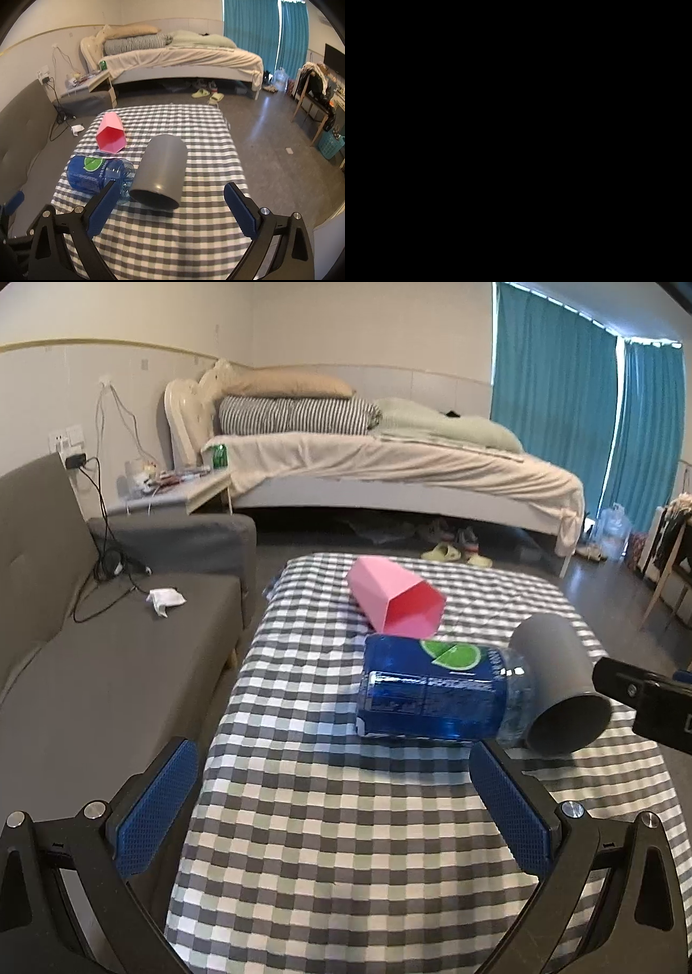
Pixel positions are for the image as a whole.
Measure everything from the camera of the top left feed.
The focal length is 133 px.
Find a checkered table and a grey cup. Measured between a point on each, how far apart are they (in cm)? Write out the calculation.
Checkered table: pixel (194, 237), depth ~ 15.4 cm
Grey cup: pixel (161, 170), depth ~ 16.2 cm
Gap across the image ~ 10.9 cm
Depth gap = 16.2 - 15.4 = 0.8 cm
Distance = sqrt(gap across the image**2 + depth gap**2) = sqrt(10.9**2 + 0.8**2) = 10.9 cm
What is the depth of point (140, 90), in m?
1.710
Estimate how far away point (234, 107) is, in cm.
132.8
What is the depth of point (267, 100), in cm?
150.0
